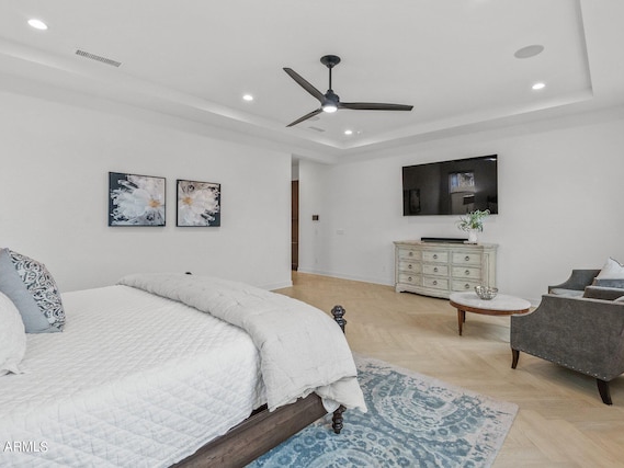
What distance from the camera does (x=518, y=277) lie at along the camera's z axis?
4.83 metres

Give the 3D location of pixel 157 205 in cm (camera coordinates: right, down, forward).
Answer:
(-208, -38, 449)

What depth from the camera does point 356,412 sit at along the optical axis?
2.04 meters

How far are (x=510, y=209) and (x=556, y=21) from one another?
112 inches

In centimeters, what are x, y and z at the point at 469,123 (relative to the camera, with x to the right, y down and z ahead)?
(231, -162, 475)

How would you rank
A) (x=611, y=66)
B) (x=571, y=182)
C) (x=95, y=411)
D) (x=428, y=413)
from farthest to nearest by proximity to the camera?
(x=571, y=182), (x=611, y=66), (x=428, y=413), (x=95, y=411)

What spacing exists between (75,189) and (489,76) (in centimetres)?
484

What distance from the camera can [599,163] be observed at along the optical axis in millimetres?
4157

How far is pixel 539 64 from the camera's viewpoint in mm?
3280

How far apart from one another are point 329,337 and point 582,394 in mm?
1952

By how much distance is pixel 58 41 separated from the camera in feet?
9.84

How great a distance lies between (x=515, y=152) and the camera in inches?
190

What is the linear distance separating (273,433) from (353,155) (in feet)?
19.7

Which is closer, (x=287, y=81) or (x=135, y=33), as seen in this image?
(x=135, y=33)

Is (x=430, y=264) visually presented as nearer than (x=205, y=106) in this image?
No

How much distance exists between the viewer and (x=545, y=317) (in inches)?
94.5

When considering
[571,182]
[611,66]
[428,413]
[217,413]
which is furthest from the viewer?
[571,182]

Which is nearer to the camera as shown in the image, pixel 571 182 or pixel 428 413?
pixel 428 413

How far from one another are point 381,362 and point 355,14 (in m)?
2.83

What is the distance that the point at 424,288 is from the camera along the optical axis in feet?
17.5

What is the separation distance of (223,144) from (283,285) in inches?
105

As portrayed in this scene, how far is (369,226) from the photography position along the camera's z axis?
668cm

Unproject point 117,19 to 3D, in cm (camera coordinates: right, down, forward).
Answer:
(-156, -173, 270)
